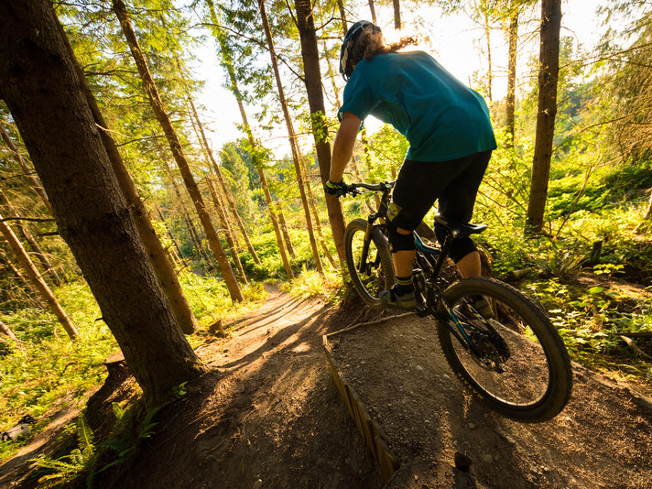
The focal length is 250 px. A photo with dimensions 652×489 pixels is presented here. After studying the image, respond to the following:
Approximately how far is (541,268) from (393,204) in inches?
173

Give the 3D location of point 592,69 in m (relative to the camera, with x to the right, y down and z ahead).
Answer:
(5.36, -3.52, 4.64)

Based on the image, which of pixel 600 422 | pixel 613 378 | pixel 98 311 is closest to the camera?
pixel 600 422

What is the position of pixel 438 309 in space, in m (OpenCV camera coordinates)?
(1.00, 0.57, 2.11)

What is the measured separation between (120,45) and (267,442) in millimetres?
8781

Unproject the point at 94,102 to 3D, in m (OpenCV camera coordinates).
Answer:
(-4.20, -2.61, 4.73)

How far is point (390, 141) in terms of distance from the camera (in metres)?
7.11

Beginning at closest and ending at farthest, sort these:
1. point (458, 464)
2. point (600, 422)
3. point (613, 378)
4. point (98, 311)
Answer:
point (458, 464), point (600, 422), point (613, 378), point (98, 311)

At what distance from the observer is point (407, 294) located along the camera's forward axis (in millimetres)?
2315

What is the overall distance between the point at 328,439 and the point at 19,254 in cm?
1069

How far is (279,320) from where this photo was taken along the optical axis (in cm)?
716

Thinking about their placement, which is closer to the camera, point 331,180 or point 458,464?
point 458,464

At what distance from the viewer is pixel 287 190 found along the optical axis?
606cm

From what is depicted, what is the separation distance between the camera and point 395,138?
6772mm

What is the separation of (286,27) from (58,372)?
10890 millimetres

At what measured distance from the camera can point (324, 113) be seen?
4337mm

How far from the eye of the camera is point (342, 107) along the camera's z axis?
1902 mm

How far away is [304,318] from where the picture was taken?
6.51 metres

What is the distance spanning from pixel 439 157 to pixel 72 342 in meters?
12.5

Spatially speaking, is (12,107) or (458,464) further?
(12,107)

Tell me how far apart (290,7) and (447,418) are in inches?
243

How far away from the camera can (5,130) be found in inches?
374
